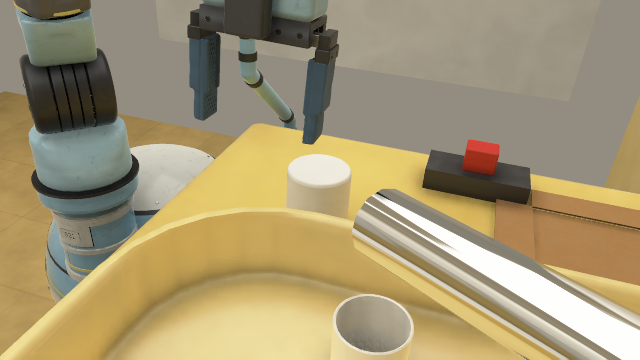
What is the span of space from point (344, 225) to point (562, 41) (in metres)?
3.53

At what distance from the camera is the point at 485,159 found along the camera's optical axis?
899mm

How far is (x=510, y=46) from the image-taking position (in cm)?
370.4

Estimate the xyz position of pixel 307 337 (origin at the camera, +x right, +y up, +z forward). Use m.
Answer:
(-0.015, -0.183, 0.602)

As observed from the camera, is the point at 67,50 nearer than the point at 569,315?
No

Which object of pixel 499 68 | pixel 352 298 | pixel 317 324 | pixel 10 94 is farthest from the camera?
pixel 499 68

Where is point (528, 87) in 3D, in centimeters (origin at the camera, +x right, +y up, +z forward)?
(153.1, 67.9, 380.0)

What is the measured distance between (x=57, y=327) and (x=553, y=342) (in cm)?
45.2

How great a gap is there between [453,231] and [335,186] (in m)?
0.52

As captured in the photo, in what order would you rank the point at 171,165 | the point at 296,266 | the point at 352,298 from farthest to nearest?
the point at 171,165, the point at 296,266, the point at 352,298

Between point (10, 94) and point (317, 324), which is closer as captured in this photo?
point (317, 324)

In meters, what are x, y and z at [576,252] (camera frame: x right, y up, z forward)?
(0.394, -0.111, 0.795)

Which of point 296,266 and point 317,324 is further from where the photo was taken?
point 296,266

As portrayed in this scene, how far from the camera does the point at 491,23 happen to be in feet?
12.04

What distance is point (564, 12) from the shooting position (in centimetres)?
349.5

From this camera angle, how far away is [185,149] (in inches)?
49.34

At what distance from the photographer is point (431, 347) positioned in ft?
1.96

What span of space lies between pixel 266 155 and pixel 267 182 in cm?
10.3

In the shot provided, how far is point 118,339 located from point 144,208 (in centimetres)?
53.1

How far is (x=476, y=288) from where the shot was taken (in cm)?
19.2

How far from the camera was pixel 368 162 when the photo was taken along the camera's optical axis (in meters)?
1.02

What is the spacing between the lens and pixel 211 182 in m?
0.92

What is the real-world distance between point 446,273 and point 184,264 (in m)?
0.49
